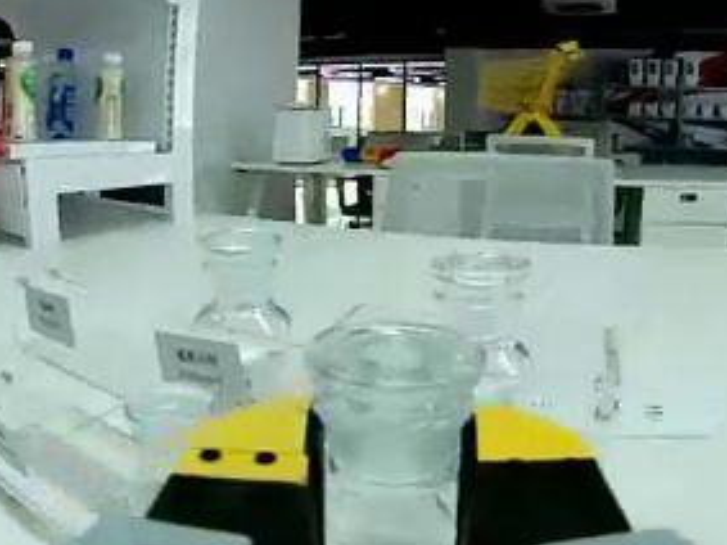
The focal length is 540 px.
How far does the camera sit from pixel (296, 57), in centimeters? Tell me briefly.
In camera coordinates, pixel (296, 57) has a depth of 341.0 cm.
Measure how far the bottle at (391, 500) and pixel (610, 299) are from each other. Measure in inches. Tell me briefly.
Straight-line distance, the bottle at (391, 500) to pixel (610, 299): 22.8 in.
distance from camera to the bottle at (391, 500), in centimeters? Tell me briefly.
In this image, the depth of the bottle at (391, 500) is roughly 11.2 cm.
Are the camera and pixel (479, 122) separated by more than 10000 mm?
No
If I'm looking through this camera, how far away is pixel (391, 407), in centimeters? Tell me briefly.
Along the camera's viewing axis, pixel (391, 407) is 10.3 cm out.
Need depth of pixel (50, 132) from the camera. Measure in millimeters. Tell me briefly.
Pixel (50, 132) appears at a camera distance of 1068 mm.
